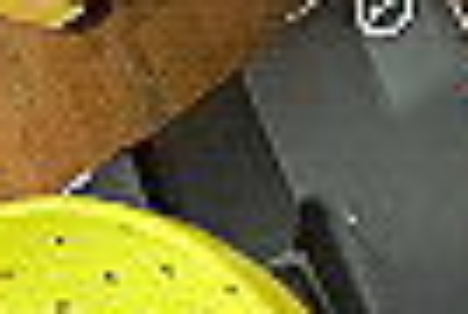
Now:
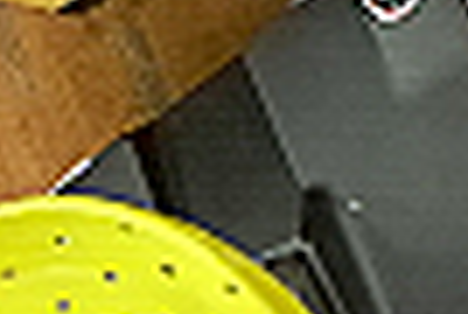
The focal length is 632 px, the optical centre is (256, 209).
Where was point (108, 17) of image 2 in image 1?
[108, 35]
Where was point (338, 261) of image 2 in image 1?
[331, 272]
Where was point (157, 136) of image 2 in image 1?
[156, 150]
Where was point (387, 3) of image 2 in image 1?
[380, 22]
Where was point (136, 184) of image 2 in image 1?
[134, 198]
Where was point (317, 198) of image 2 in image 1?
[311, 212]
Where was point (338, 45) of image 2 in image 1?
[333, 62]
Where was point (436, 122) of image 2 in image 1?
[427, 137]
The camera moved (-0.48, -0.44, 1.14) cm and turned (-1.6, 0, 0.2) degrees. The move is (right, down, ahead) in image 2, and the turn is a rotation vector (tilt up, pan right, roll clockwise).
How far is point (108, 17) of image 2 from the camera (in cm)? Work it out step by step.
Match in image 1: (108, 35)
Lens distortion: small
Without the rotation = (108, 35) rotated by (1.6, 0, -0.2) degrees = (106, 16)
Parallax in x = 106 − 108 = -2 px, too small to triangulate
Estimated depth ≈ 110.8 cm
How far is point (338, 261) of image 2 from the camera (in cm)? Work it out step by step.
Match in image 1: (331, 272)
Lens distortion: small
Without the rotation = (331, 272) rotated by (1.6, 0, -0.2) degrees = (331, 254)
Parallax in x = 331 − 338 = -7 px, too small to triangulate
Estimated depth ≈ 59.6 cm
